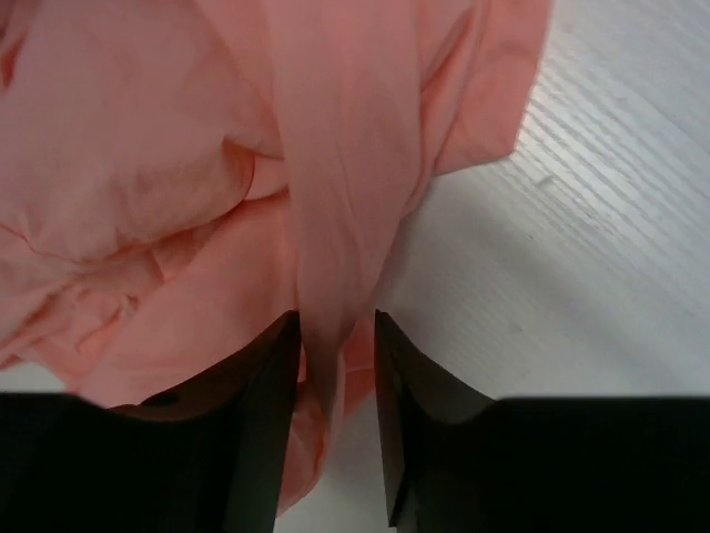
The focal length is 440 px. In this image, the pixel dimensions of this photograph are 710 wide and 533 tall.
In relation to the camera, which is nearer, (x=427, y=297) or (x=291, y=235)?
(x=291, y=235)

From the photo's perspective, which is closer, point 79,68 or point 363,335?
point 79,68

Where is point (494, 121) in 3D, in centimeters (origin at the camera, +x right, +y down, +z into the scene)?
(4.5, -4.9, 13.9)

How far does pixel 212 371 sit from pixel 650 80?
155 millimetres

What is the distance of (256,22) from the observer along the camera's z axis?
11.8 centimetres

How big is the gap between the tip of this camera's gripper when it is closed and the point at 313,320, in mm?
11

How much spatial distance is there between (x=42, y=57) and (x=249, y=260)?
0.084 meters

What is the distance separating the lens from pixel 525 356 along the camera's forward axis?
16.4cm

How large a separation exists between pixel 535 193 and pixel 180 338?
0.133 metres

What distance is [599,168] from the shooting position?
14.5cm

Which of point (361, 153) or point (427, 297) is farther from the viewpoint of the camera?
point (427, 297)

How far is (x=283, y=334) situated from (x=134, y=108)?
7.7cm

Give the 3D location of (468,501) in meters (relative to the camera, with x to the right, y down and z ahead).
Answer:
(0.010, 0.020, 0.037)

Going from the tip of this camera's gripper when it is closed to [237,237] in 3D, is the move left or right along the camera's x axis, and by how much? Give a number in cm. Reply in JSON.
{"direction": "left", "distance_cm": 3.3}

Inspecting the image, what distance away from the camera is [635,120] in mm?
140

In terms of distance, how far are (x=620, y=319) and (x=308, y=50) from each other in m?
0.136

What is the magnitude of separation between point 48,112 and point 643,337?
8.12 inches

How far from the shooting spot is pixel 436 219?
0.162 meters

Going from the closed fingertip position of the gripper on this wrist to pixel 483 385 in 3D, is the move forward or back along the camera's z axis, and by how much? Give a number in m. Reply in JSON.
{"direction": "forward", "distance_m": 0.021}

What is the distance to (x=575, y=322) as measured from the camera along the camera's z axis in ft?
0.514

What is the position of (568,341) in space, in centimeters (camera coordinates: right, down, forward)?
(7.8, 2.5, 15.9)

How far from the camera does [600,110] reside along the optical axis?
141 mm

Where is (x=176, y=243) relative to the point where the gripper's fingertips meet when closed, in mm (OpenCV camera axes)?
(-58, -27, 6)

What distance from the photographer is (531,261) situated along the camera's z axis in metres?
0.156

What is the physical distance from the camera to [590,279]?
0.153 m
